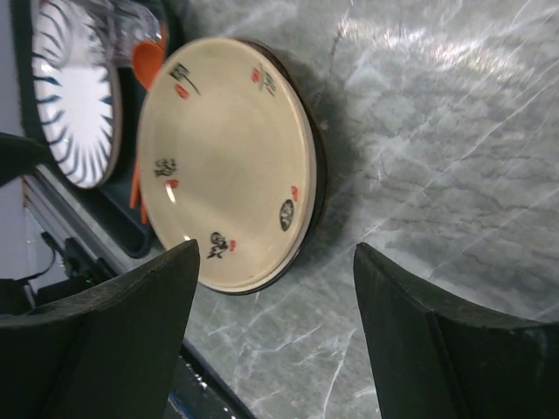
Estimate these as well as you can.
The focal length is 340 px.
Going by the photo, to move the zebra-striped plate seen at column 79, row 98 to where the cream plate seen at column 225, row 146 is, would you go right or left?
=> right
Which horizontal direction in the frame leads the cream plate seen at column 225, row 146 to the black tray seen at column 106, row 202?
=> left
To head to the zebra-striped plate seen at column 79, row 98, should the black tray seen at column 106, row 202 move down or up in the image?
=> up
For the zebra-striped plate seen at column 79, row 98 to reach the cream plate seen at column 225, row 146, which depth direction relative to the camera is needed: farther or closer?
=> closer
